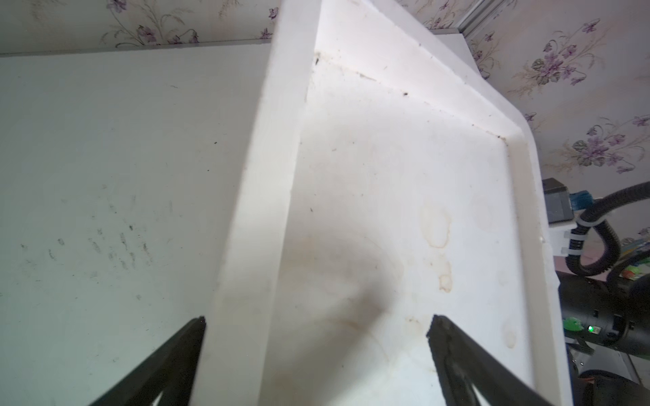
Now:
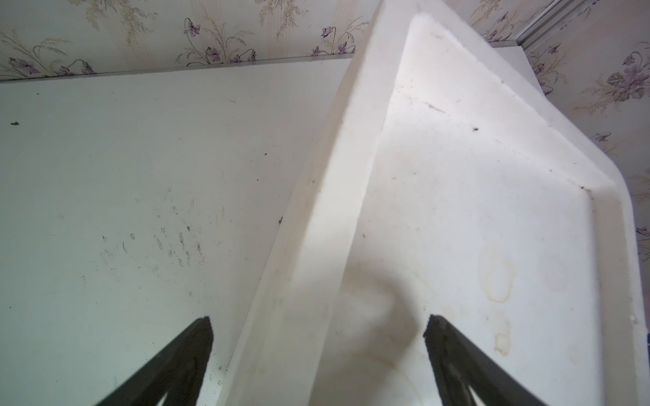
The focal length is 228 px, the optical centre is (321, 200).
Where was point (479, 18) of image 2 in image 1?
[423, 5]
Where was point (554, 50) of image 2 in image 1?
[489, 38]
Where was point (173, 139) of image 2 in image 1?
[105, 130]
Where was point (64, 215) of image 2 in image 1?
out of view
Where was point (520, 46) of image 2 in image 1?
[461, 33]
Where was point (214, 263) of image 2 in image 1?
[164, 261]
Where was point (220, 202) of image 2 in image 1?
[166, 197]
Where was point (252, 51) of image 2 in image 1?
[193, 31]
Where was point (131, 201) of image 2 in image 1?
[56, 202]
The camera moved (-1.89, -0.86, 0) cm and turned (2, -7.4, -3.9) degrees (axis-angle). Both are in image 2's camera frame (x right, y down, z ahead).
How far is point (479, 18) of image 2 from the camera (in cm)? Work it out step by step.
Match in image 1: (423, 5)
Lens distortion: small, but non-square pixels can throw off triangulation
Depth by eye ≈ 50.8 cm
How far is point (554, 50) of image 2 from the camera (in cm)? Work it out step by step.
Match in image 1: (489, 38)
Lens distortion: small, but non-square pixels can throw off triangulation
Depth by eye ≈ 58.1 cm
